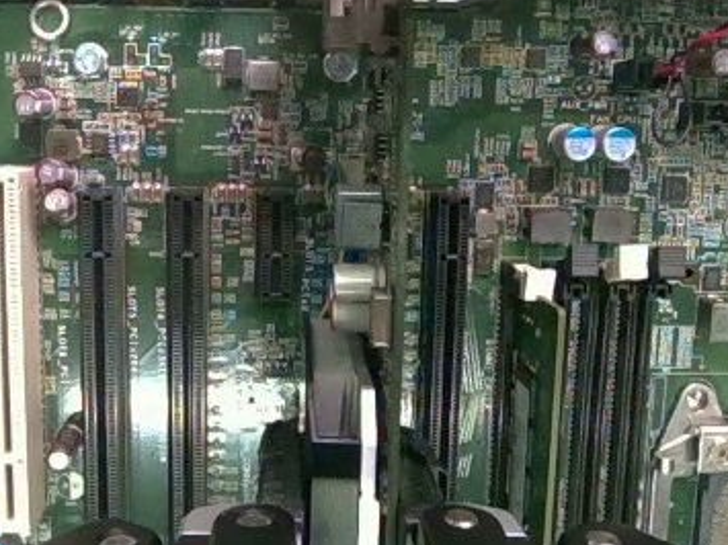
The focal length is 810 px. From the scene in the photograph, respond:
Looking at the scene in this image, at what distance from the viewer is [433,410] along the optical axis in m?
0.203

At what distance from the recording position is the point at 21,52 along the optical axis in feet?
0.582

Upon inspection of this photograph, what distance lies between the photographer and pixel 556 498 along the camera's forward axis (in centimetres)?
21.3

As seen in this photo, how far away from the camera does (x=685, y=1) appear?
192mm

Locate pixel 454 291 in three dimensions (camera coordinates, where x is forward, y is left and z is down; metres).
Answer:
(0.196, -0.021, 0.004)

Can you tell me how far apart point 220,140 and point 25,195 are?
0.151 feet

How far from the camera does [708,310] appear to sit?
209 millimetres

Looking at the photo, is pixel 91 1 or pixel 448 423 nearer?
pixel 91 1

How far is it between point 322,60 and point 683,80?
0.087 m

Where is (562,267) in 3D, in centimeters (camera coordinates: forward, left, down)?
(19.2, -4.6, -0.2)

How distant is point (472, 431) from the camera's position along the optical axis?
0.683 feet

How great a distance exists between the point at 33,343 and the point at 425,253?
3.75 inches

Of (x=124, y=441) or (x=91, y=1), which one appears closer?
(x=91, y=1)

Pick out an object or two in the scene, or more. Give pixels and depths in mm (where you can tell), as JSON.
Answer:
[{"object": "motherboard", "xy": [265, 115], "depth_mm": 187}, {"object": "green gpu", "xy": [343, 494]}]

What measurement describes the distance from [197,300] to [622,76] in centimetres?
11.4

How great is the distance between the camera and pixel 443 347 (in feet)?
0.656

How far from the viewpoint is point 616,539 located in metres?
0.108
